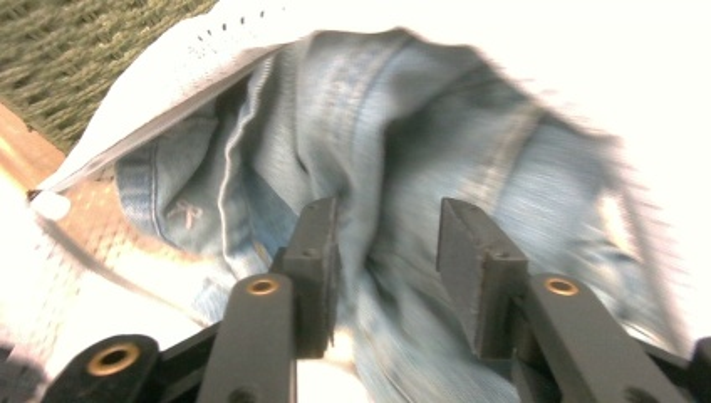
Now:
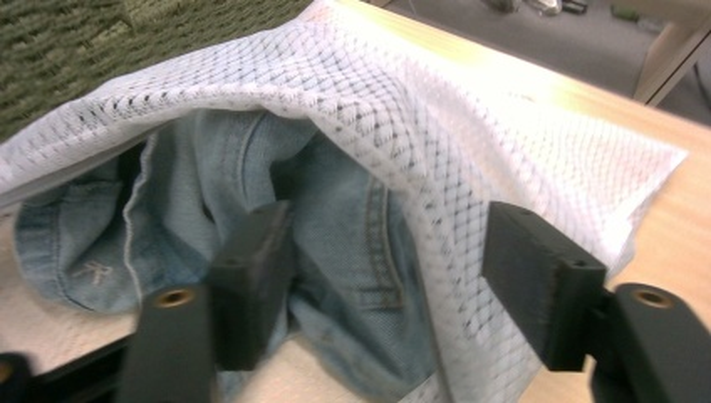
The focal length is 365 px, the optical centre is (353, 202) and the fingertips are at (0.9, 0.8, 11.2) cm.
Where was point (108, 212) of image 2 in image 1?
[201, 151]
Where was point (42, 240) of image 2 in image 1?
[142, 178]
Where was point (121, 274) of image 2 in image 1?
[211, 218]
